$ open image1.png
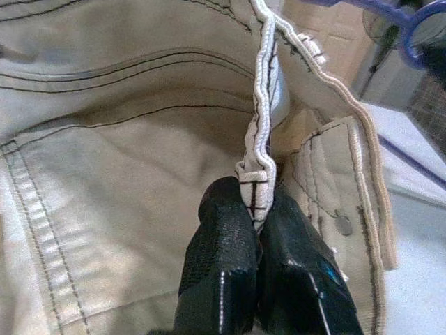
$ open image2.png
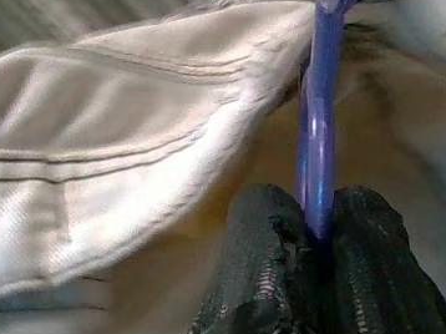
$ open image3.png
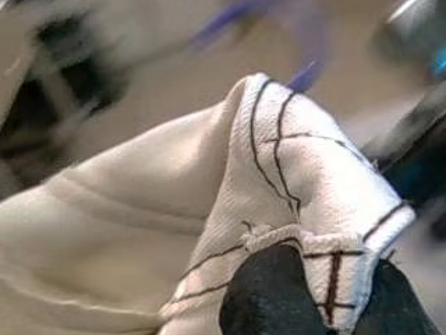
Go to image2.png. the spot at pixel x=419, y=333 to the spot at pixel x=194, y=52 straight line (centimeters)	11.9
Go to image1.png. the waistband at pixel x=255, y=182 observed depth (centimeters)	7.0
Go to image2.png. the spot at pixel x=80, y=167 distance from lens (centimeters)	13.1
